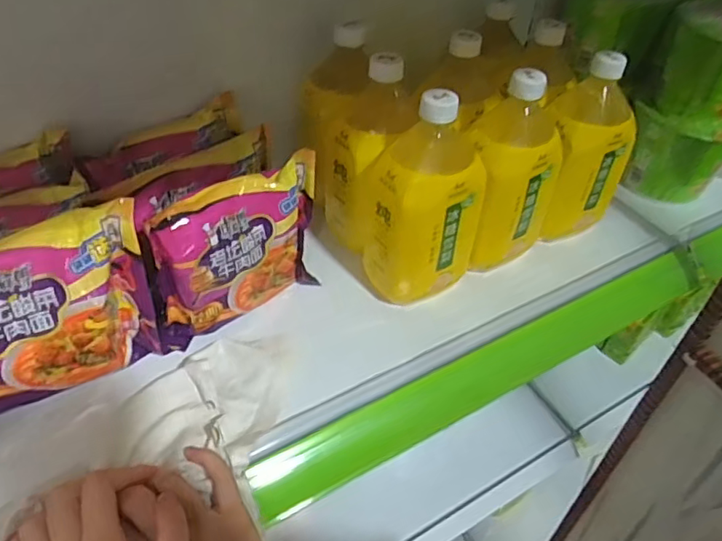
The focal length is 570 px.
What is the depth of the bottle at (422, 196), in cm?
50.8
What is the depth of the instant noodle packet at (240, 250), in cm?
49.7
